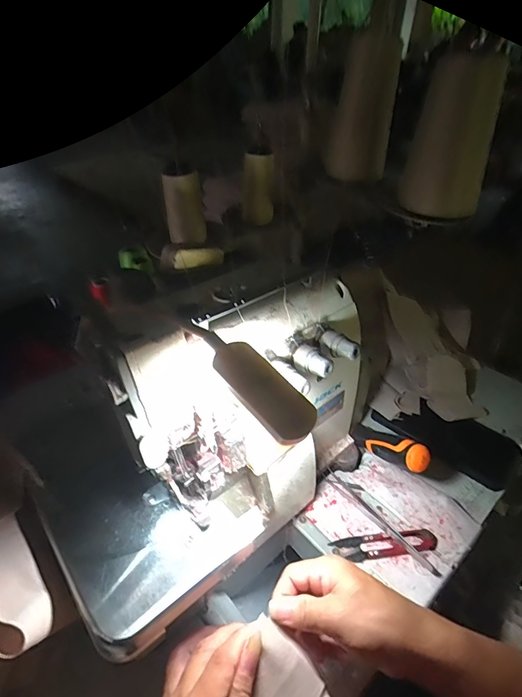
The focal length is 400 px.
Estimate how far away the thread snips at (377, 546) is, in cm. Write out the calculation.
Edges: (332, 552), (436, 538)
Real size parallel to the image plane: about 10.5 cm
Size in the image = sqrt((436 - 332)^2 + (552 - 538)^2) = 105 px
Distance = focal length * real size / size in the image = 400 * 10.5 / 105 = 40.0 cm
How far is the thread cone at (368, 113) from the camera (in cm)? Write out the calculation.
Edges: (376, 29), (351, 182)
Real size parallel to the image plane: about 21.1 cm
Size in the image = sqrt((376 - 351)^2 + (182 - 29)^2) = 155 px
Distance = focal length * real size / size in the image = 400 * 21.1 / 155 = 54.5 cm
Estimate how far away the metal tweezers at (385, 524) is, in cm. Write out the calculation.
Edges: (325, 480), (437, 570)
Real size parallel to the image plane: about 15.1 cm
Size in the image = sqrt((437 - 325)^2 + (570 - 480)^2) = 144 px
Distance = focal length * real size / size in the image = 400 * 15.1 / 144 = 41.9 cm
